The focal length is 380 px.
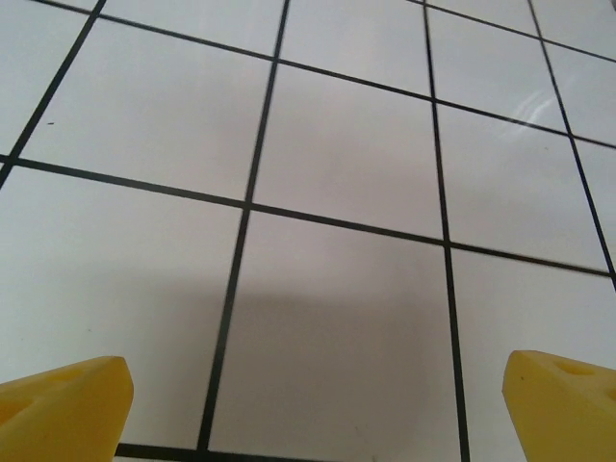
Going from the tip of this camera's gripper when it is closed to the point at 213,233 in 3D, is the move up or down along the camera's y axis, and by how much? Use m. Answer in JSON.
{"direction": "up", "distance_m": 0.035}

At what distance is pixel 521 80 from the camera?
0.270 m

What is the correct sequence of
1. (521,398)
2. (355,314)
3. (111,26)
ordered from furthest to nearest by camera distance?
(111,26) > (355,314) > (521,398)

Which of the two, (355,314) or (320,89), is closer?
(355,314)

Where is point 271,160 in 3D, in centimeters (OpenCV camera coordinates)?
(-1.8, -3.7, 18.9)

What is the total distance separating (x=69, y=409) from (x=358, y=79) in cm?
21.8

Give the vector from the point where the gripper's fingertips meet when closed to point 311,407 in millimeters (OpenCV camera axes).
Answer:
(-1, 31, 51)

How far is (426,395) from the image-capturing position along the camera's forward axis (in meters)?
0.156

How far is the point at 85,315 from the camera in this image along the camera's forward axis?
139 mm

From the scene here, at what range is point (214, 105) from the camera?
0.196 m

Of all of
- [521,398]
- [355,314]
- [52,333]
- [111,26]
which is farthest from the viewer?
[111,26]

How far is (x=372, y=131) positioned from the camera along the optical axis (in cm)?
21.4

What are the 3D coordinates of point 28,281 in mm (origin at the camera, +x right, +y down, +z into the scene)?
(-103, 17, 139)

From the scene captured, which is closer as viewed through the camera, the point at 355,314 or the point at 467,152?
the point at 355,314

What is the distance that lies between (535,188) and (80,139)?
0.804 ft

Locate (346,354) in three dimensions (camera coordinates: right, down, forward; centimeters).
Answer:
(1.6, 4.9, 15.5)

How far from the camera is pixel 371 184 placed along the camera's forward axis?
0.197 m

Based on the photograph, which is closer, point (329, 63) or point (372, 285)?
point (372, 285)

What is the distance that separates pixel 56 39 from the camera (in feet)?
0.629

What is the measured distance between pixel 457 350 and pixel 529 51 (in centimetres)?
25.1

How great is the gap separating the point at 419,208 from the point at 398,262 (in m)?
0.035

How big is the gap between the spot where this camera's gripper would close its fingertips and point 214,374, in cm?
6.3

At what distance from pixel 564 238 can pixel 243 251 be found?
0.179m

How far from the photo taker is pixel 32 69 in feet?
0.593

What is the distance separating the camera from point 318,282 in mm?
166

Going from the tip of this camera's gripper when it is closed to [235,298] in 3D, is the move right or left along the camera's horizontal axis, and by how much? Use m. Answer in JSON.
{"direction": "left", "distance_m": 0.032}

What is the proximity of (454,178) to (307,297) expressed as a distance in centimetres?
11.3
